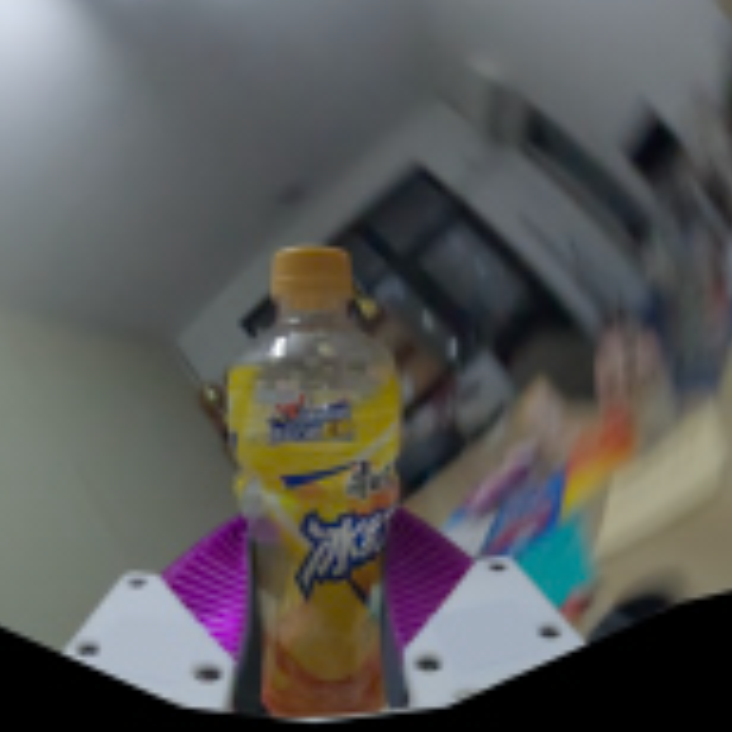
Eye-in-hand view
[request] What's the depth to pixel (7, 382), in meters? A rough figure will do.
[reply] I'd estimate 1.55 m.
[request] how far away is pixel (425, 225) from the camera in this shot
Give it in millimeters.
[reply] Its depth is about 3666 mm.
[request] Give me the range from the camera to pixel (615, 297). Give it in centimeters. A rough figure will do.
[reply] Roughly 339 cm from the viewpoint.
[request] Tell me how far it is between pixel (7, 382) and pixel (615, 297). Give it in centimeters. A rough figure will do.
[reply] Looks like 467 cm.
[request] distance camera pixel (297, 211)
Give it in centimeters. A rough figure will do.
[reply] The depth is 365 cm.
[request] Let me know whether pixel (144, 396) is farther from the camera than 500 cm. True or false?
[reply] false
